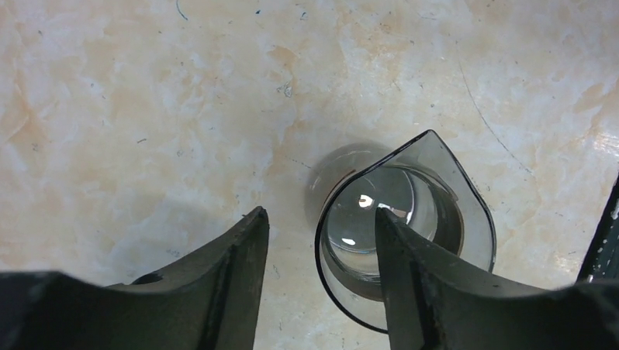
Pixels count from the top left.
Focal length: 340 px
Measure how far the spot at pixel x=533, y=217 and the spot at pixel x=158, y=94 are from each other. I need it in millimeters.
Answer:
I get 307 mm.
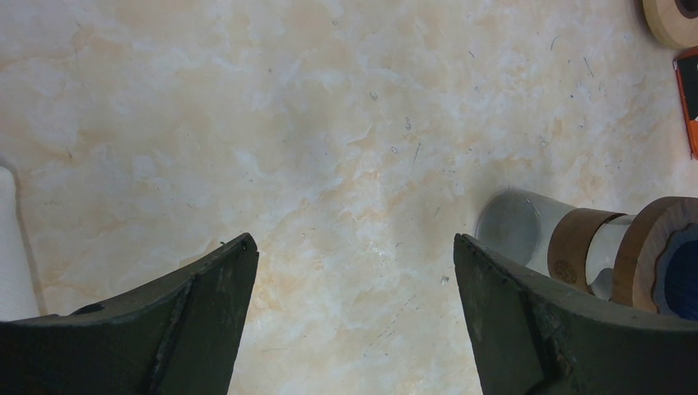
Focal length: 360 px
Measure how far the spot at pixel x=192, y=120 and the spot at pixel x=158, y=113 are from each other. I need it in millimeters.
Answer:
I get 21 mm.
